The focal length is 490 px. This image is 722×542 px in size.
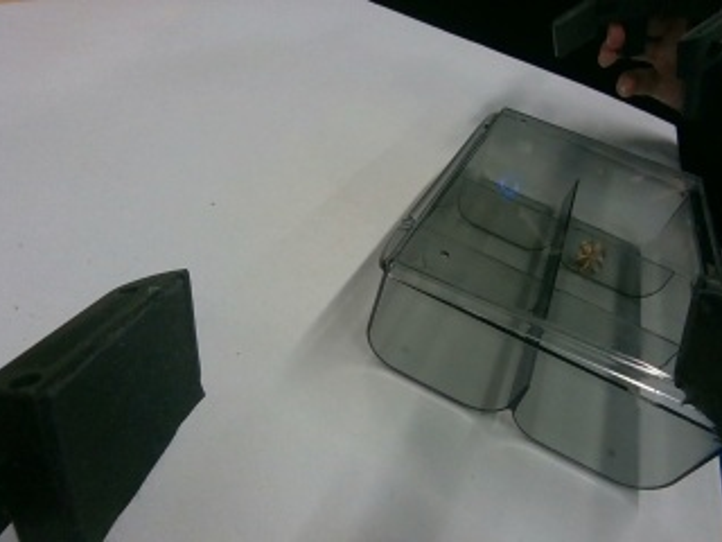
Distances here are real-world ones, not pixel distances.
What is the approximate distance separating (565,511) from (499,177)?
211 mm

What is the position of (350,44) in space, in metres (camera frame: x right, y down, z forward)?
(-0.009, -0.212, 0.458)

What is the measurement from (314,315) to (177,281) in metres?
0.12

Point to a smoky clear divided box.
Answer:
(544, 294)

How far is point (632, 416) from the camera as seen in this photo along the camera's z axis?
0.15 metres

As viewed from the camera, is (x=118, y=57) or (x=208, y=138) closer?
(x=208, y=138)

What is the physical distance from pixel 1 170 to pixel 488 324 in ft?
0.75

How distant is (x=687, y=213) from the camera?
261 millimetres

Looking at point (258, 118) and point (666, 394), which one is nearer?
point (666, 394)

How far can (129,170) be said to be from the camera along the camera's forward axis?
0.25 metres

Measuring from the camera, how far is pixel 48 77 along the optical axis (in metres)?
0.30

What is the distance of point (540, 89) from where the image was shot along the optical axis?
1.605ft

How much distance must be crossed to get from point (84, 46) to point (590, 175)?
0.34 meters

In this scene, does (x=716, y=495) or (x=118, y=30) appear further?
(x=118, y=30)

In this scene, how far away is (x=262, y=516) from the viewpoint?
144 mm

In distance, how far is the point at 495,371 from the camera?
16.8cm

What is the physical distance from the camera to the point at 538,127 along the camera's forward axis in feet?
0.94

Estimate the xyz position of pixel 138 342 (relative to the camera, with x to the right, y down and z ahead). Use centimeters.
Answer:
(-3.3, 1.0, 7.4)
